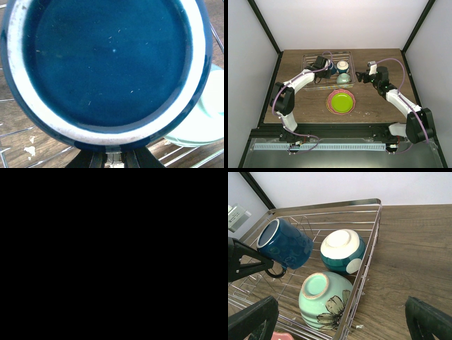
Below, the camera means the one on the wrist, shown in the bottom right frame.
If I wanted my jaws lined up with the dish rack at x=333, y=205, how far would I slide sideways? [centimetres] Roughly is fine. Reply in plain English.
To line the gripper up with the dish rack at x=333, y=205, it needs to move 2cm left.
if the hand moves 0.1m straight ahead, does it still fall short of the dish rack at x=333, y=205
yes
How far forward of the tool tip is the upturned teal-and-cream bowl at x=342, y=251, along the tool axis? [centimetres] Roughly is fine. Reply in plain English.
Projected onto the approach axis, the distance from the fingertips to the upturned teal-and-cream bowl at x=342, y=251 comes to 19cm.
